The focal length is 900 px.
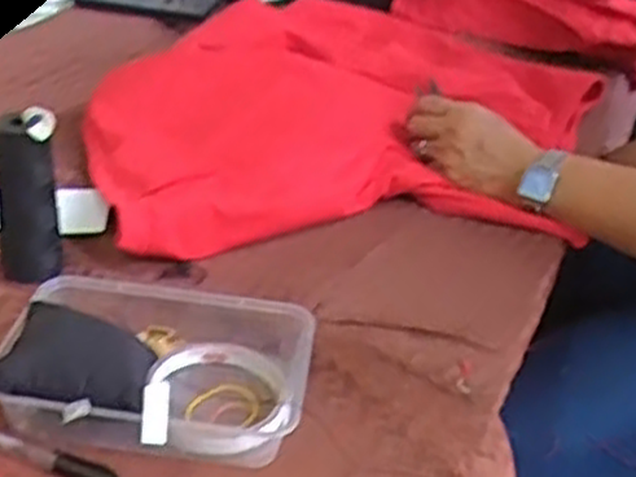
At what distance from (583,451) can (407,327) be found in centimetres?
22.4

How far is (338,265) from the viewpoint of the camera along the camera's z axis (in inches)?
26.82

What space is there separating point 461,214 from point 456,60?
1.168ft

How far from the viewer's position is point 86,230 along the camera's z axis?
68.8 cm

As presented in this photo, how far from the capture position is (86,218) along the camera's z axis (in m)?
0.70

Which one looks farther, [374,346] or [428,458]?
[374,346]

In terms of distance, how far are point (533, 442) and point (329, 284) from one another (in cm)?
23.2

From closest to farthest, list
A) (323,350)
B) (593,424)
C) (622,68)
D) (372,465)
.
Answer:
(372,465) < (323,350) < (593,424) < (622,68)

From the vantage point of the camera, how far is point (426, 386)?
0.56 metres

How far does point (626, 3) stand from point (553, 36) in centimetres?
10.2

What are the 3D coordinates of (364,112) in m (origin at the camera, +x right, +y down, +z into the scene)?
(0.043, -0.116, 0.827)

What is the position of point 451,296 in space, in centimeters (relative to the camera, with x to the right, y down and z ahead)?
(9.6, 4.2, 65.3)

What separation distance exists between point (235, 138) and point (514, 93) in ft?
1.30

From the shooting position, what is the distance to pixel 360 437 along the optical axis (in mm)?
524

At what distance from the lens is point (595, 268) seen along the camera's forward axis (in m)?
0.76

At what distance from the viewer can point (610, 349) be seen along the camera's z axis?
75.2cm

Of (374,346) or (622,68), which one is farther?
(622,68)

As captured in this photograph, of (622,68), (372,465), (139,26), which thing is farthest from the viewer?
(622,68)

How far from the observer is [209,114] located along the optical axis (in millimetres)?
747

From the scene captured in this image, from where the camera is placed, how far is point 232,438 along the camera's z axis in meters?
0.48

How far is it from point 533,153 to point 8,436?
479 millimetres

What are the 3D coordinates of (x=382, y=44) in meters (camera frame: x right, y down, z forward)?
(0.074, -0.222, 1.037)

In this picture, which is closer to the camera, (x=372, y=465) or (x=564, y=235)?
(x=372, y=465)
